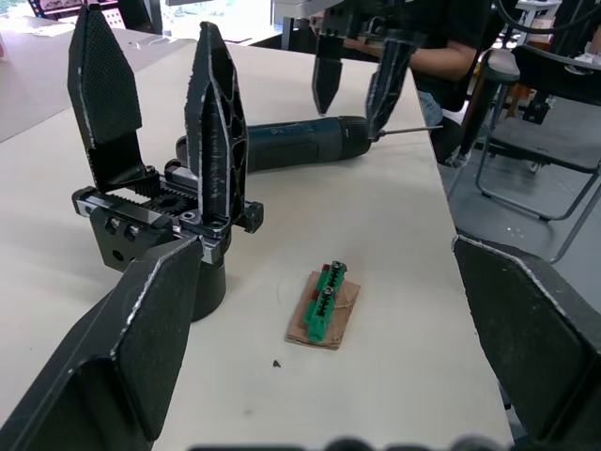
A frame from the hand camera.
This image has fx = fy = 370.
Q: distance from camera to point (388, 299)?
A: 0.209m
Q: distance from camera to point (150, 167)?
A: 0.186m
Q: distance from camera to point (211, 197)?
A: 0.154m
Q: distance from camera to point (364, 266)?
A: 0.229m
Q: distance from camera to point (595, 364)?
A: 0.057m
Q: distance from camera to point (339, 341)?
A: 0.184m
